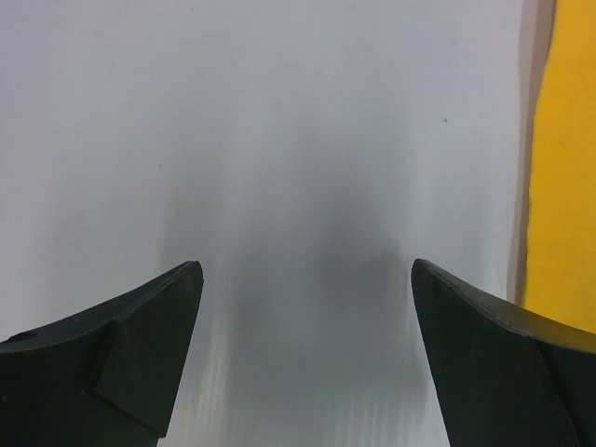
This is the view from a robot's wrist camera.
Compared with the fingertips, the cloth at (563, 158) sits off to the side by 11.4 cm to the right.
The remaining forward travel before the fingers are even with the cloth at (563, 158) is 4.5 cm.
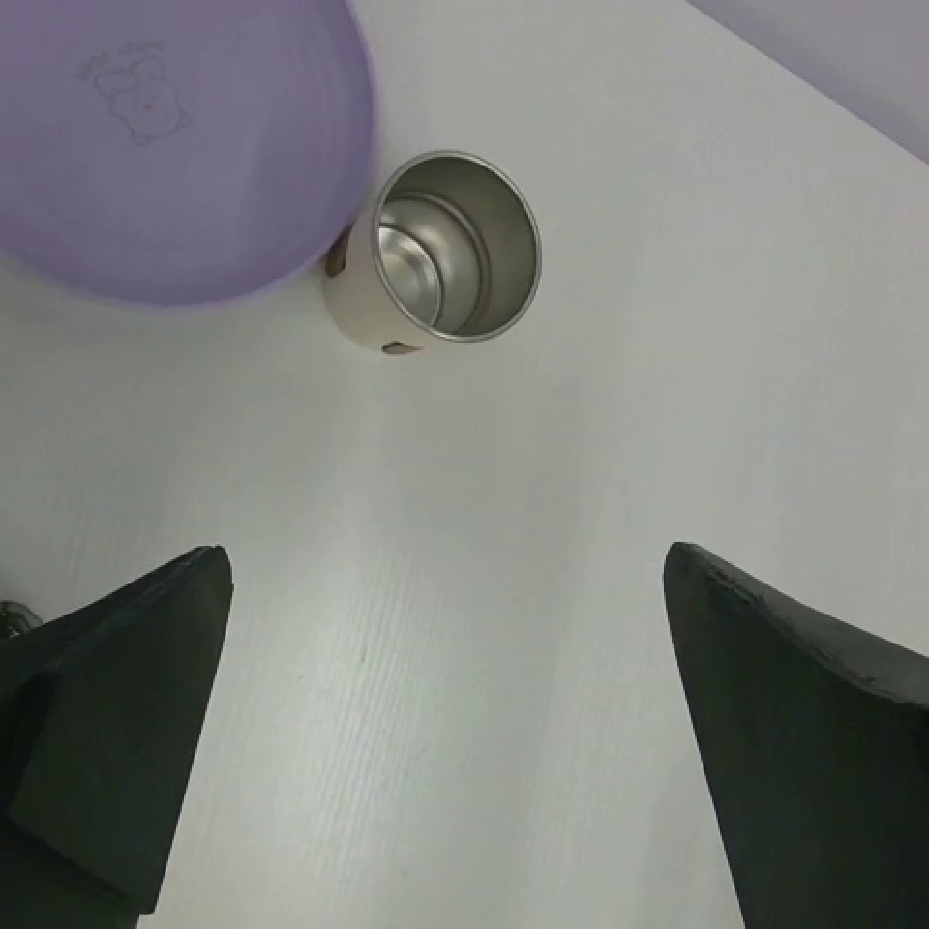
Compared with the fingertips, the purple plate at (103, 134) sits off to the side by 14.7 cm to the left.
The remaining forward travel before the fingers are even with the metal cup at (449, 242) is 23.8 cm.
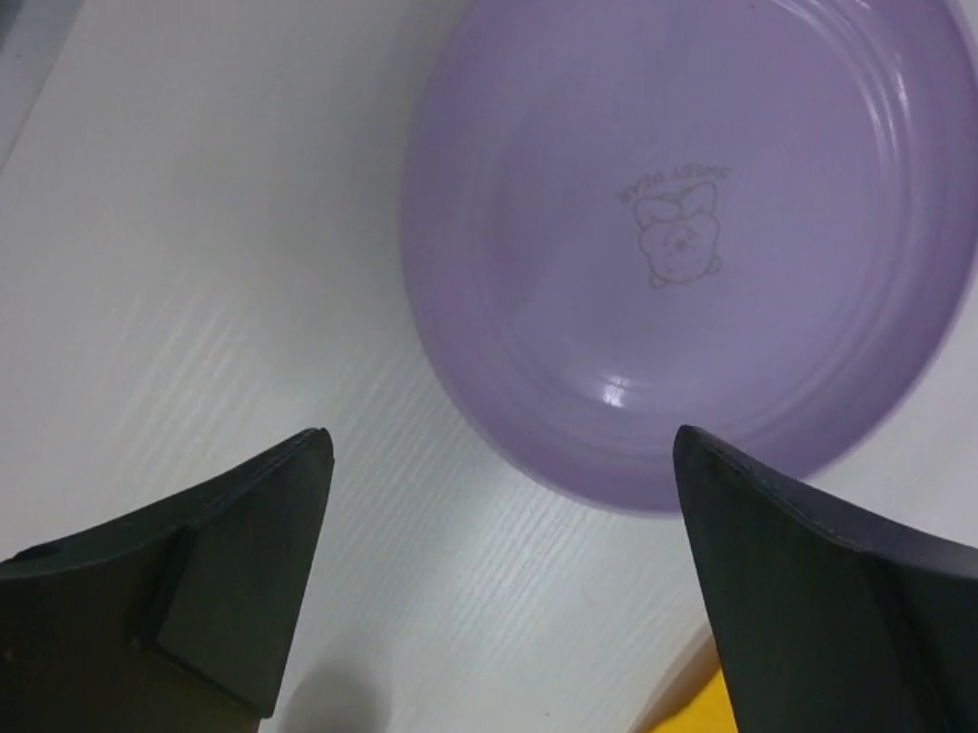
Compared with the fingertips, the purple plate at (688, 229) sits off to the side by 6.6 cm to the right.
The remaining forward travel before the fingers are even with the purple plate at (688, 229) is 9.2 cm.
